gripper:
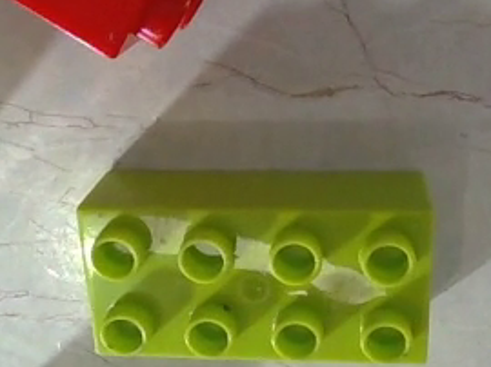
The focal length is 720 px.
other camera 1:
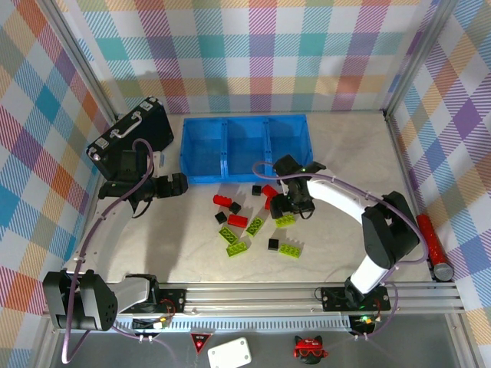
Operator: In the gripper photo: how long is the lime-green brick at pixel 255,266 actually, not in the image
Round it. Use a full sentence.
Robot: In the real world, the longest dimension of the lime-green brick at pixel 255,266 is about 6 cm.
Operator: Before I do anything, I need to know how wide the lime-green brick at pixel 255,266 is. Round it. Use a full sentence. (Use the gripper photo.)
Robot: The lime-green brick at pixel 255,266 has a width of 4 cm.
